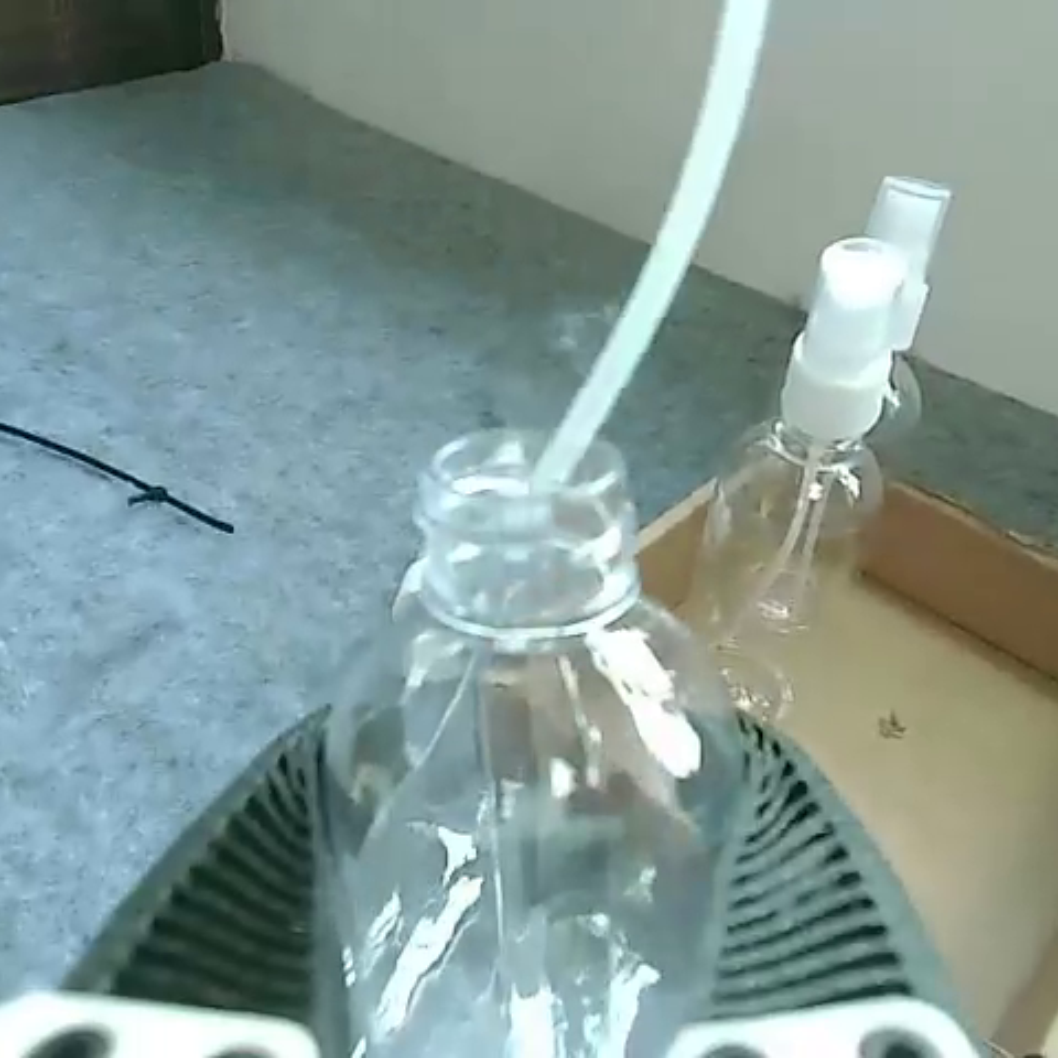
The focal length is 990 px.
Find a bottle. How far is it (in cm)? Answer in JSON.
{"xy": [534, 799], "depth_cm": 9.7}
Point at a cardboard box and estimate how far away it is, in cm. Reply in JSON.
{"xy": [1015, 717], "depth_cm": 30.9}
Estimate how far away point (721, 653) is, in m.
0.32
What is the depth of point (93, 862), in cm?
24.3
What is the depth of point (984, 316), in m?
0.46
